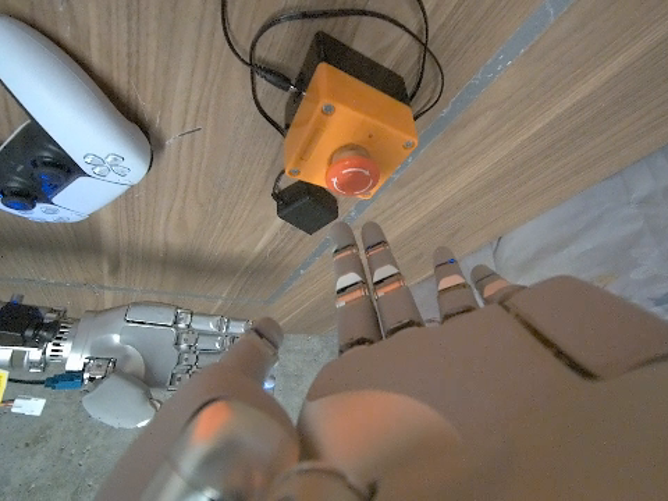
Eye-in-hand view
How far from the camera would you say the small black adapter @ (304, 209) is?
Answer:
34.5 centimeters.
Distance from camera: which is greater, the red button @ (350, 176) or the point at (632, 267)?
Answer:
The point at (632, 267).
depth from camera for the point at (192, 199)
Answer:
36.7 centimeters.
